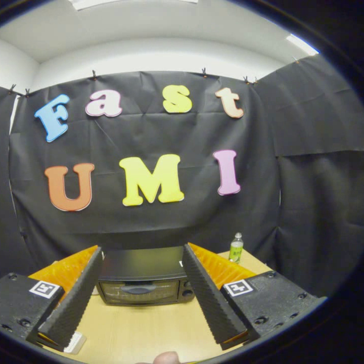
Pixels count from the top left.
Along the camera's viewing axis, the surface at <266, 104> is 44.0 in out.
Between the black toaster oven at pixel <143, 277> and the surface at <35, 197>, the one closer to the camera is the black toaster oven at pixel <143, 277>.
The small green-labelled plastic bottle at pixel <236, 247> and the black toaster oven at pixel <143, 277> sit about 17.9 in from each other.
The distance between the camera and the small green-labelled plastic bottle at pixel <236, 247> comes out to 26.9 in.
